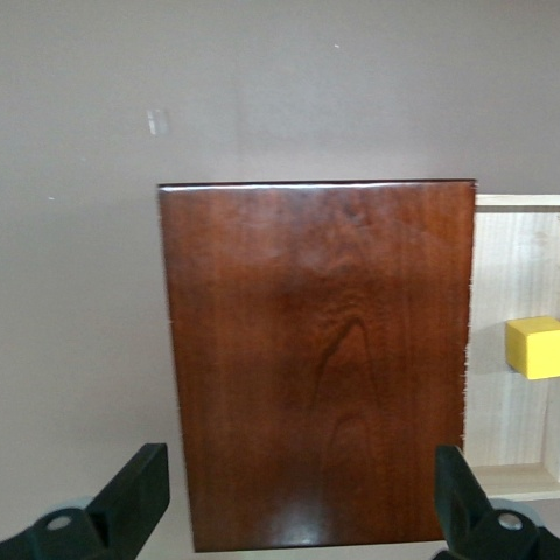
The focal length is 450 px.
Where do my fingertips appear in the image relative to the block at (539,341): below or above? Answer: Below
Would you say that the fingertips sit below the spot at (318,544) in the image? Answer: No
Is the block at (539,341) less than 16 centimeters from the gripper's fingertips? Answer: No
